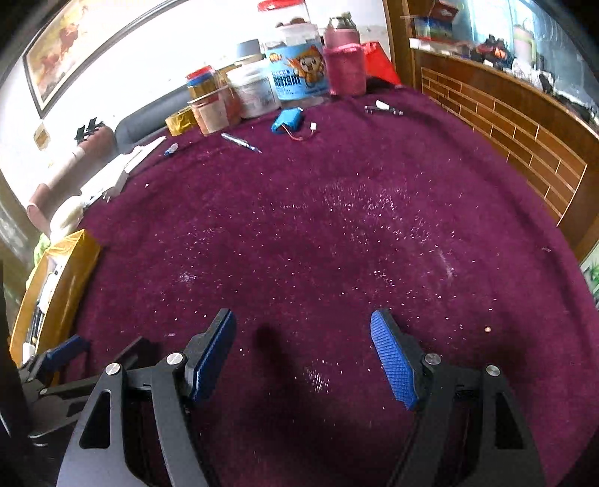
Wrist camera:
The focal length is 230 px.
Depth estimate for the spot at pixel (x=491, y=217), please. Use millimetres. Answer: 145 mm
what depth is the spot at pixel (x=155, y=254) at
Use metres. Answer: 0.198 m
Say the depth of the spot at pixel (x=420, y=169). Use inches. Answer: 7.7 in
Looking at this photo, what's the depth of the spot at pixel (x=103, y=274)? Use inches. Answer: 7.9 in
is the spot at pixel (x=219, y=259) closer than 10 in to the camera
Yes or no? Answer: Yes
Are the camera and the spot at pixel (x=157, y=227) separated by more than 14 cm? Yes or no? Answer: Yes
